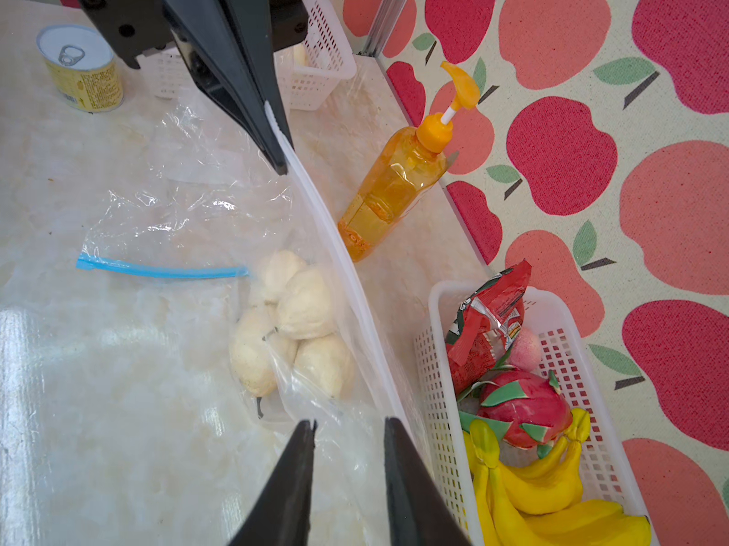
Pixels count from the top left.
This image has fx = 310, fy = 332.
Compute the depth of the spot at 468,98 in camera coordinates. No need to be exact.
Looks like 29 centimeters.
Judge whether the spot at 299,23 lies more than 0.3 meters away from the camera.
no
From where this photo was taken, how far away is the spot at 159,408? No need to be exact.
Estimated at 30 centimeters.
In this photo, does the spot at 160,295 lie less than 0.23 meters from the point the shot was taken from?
no
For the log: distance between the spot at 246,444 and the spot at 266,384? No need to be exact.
8 centimeters
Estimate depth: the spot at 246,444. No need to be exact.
Its depth is about 33 centimeters.
